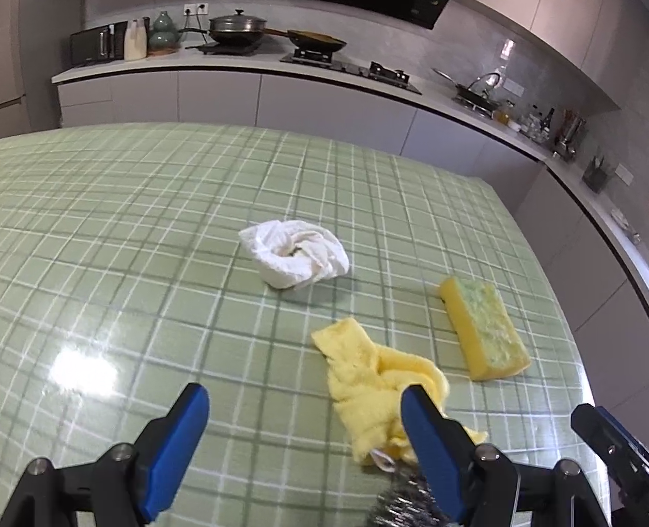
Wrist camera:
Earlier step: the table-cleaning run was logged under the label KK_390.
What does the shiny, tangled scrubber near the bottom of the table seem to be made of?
Metal, likely steel

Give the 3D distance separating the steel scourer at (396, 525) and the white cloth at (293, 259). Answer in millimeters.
Measured in 3D, the distance from the steel scourer at (396, 525) to the white cloth at (293, 259) is 197 mm.

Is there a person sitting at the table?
No, nobody is there

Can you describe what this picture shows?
Robot grippers with blue pads reach over a green checked table holding a white cloth, a yellow cloth, a sponge and a metal scourer, with a kitchen counter and stove behind.

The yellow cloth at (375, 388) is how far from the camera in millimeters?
Seen from the camera, the yellow cloth at (375, 388) lies at a depth of 177 mm.

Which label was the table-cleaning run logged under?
The table-cleaning run was logged under KK_390.

